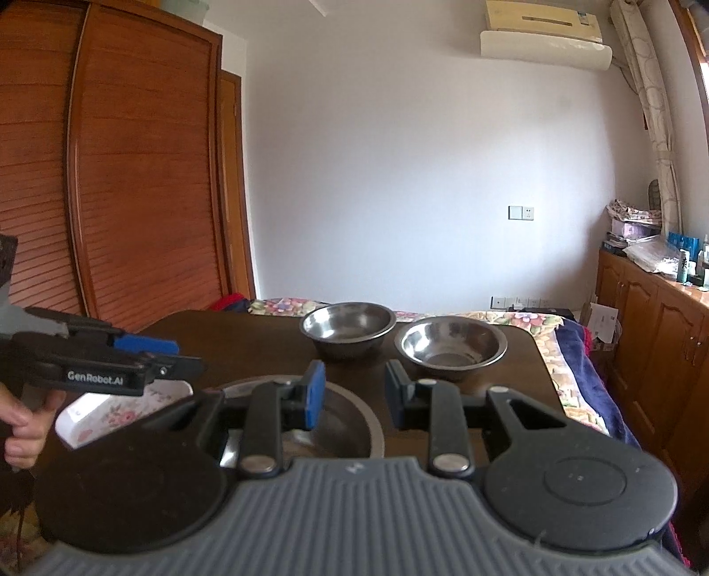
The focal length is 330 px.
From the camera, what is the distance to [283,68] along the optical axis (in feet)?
6.30

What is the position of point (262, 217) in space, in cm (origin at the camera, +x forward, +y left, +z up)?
(230.1, 71.3, 54.9)

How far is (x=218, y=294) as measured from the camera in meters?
1.35

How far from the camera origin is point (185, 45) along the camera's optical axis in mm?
908

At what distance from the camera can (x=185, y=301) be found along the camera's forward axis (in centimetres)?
115.2

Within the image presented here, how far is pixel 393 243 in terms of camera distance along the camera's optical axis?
2.06 meters

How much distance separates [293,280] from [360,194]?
802 mm

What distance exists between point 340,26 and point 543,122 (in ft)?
4.90

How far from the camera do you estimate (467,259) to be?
1937 millimetres

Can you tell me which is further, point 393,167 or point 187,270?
point 393,167

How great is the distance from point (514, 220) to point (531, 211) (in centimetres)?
12.4

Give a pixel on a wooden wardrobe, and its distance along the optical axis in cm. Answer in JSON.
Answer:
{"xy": [111, 177], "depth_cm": 76.5}

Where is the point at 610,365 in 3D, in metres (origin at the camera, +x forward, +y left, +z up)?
(1.353, -1.361, -0.396)

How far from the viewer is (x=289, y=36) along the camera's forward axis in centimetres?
183.0

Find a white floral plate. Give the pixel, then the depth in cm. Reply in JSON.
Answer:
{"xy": [115, 412], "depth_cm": 27.7}

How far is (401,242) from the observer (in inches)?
80.32

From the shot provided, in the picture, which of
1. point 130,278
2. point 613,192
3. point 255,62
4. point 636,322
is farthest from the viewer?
point 255,62

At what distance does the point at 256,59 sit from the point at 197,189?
1579 millimetres

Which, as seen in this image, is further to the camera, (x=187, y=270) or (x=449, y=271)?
(x=449, y=271)
